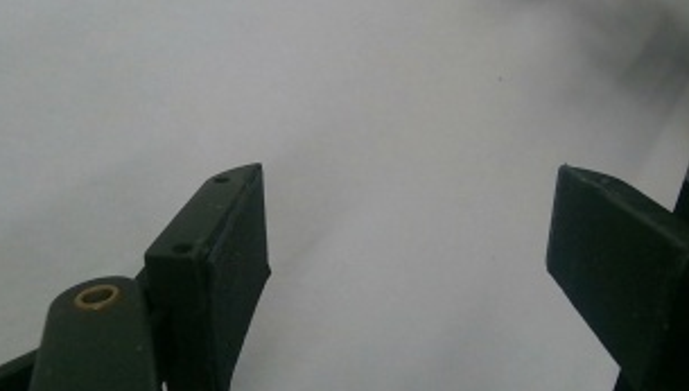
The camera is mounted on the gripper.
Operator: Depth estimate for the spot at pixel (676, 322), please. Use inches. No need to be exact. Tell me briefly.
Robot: 3 in from the camera.
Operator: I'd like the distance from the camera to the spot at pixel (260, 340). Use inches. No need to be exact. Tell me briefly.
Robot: The spot at pixel (260, 340) sits about 6 in away.
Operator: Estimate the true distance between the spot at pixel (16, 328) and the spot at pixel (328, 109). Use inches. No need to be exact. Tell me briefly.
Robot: Around 5 in.
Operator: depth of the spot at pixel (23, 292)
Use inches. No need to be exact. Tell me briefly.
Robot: Around 5 in.
